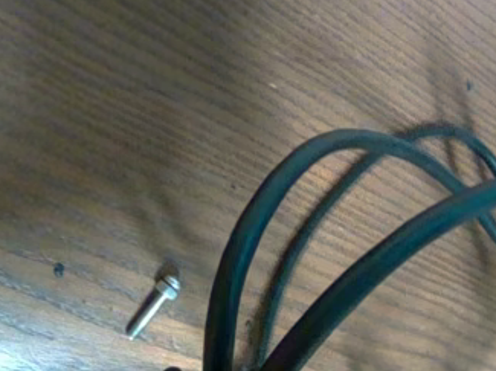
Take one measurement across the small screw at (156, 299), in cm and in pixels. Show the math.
Physical size: about 2.1 cm
Edge pixels: (127, 328), (176, 280)
Size in the image = sqrt((176 - 127)^2 + (328 - 280)^2) = 69 px
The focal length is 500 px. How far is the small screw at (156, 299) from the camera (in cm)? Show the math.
Depth = focal length * physical size / size in the image = 500 * 2.1 / 69 = 15.2 cm
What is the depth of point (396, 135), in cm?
18.7
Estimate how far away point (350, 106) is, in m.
0.178
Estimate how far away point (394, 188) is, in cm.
19.2
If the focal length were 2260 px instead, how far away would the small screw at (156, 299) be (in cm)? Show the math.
Depth = focal length * physical size / size in the image = 2260 * 2.1 / 69 = 68.8 cm
